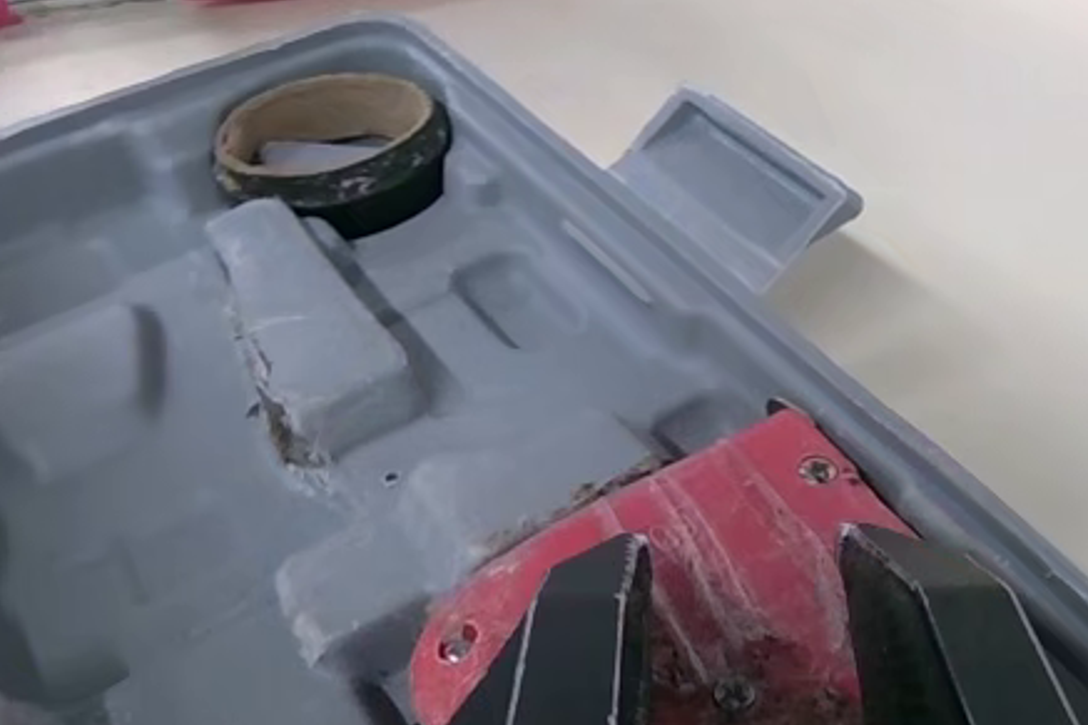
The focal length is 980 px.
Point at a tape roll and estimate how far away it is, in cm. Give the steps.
Pixel: (369, 195)
Opposite edges: (215, 155), (444, 155)
Size in the image = 444 − 215 = 229 px
True size ≈ 3.9 cm
Depth = focal length × true size ÷ size in the image = 980 × 3.9 ÷ 229 = 16.7 cm
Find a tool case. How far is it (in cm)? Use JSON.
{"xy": [138, 619], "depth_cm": 12.2}
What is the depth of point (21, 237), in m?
0.167
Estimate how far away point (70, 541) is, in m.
0.130
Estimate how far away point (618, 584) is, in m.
0.090
